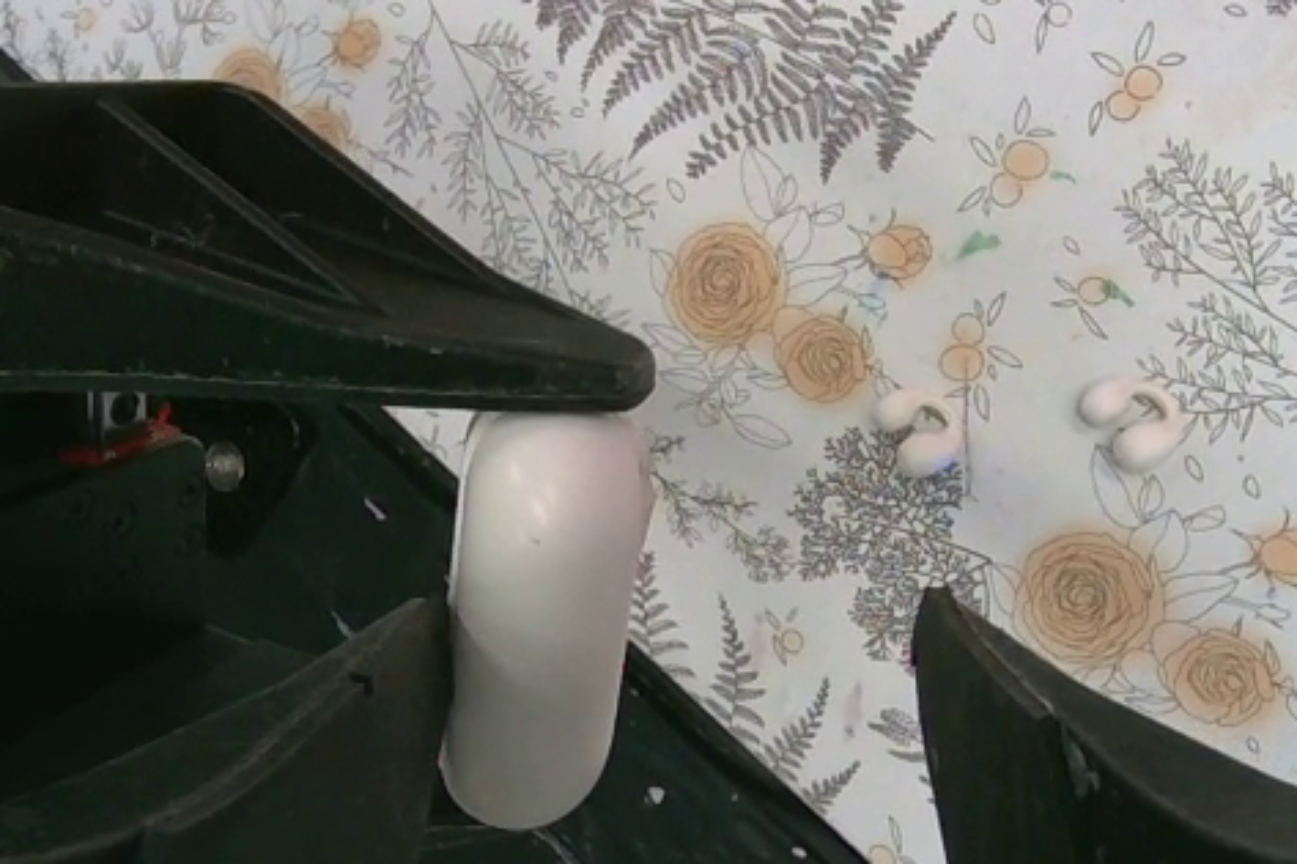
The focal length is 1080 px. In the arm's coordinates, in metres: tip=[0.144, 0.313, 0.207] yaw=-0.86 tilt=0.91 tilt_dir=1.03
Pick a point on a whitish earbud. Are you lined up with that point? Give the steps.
Whitish earbud: at (1136, 407)
Going straight down, the gripper lands at: (935, 535)
Gap right in the image: about 0.056 m
Gap up in the image: about 0.038 m
Image right, in the arm's axes = (cos(yaw), sin(yaw)) = (cos(-0.86), sin(-0.86)) = (0.652, -0.758)
Image up, in the arm's axes = (-sin(yaw), cos(yaw)) = (0.758, 0.652)
Move = gap right * image right + gap up * image up = 0.056 * (0.652, -0.758) + 0.038 * (0.758, 0.652) = (0.065, -0.018) m
Target = tip + move = (0.144, 0.313) + (0.065, -0.018) = (0.209, 0.295) m
Distance to move = sqrt(0.065^2 + (-0.018)^2) = 0.067 m
Lined up (within 0.02 m)? 0.067 >= 0.02, so no
